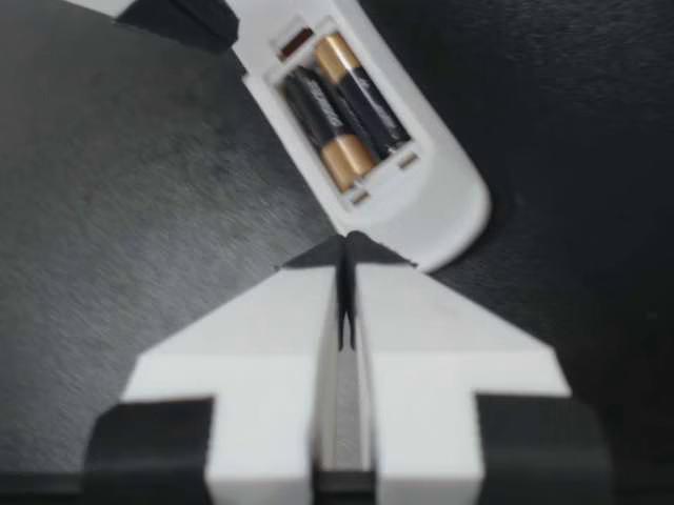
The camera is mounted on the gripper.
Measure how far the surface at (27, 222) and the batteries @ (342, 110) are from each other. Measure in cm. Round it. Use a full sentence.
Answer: Measured point to point, the surface at (27, 222) and the batteries @ (342, 110) are 18 cm apart.
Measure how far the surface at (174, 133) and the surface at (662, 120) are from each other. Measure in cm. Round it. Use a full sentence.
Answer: Measured point to point, the surface at (174, 133) and the surface at (662, 120) are 19 cm apart.
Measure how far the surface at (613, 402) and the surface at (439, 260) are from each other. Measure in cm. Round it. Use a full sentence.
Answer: Measured point to point, the surface at (613, 402) and the surface at (439, 260) are 7 cm apart.
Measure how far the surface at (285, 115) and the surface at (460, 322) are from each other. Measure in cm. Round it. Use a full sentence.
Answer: Measured point to point, the surface at (285, 115) and the surface at (460, 322) are 17 cm apart.
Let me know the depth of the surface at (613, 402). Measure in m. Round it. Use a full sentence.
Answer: The surface at (613, 402) lies at roughly 0.20 m from the camera.
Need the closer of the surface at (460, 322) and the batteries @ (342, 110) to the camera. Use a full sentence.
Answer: Depth-wise, of the surface at (460, 322) and the batteries @ (342, 110), the nearer is the surface at (460, 322).
